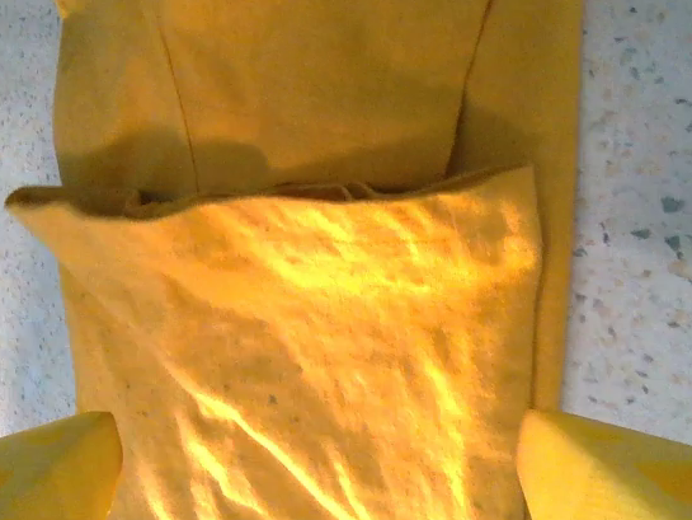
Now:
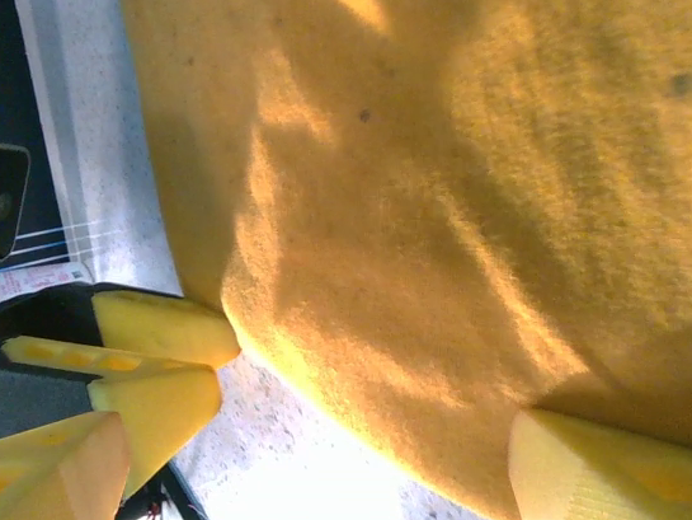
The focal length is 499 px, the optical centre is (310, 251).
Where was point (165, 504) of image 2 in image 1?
out of view
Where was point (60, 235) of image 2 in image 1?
out of view
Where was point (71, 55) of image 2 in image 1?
out of view
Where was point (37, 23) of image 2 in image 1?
out of view
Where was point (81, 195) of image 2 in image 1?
out of view
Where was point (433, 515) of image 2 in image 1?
out of view
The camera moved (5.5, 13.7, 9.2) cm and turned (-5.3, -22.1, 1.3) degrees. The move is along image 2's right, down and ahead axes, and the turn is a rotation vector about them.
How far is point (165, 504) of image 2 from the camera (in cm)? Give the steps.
In image 1: out of view, so can't triangulate
Depth ≈ 40.4 cm
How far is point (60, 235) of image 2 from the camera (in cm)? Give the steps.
In image 1: out of view, so can't triangulate
Depth ≈ 62.1 cm
